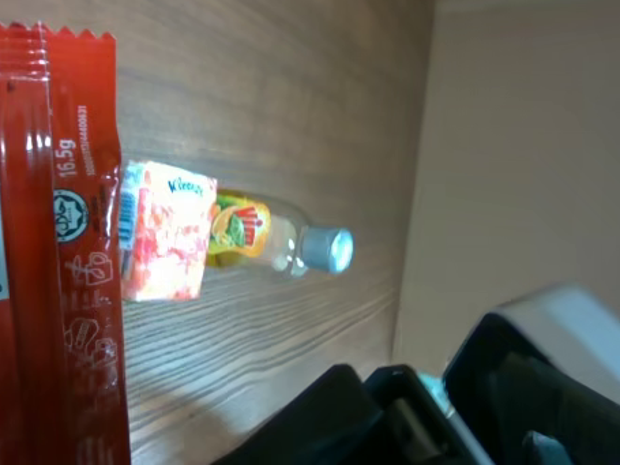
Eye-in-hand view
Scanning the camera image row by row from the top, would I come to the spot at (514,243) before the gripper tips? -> Yes.
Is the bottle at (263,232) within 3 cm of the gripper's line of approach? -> no
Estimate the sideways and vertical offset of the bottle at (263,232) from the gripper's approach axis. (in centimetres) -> Shift 0.6 cm to the left and 7.8 cm down.
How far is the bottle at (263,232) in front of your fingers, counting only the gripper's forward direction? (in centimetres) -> Close to 21.5 cm.
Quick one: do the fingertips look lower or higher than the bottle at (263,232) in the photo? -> In the photo, the fingertips appear lower than the bottle at (263,232).
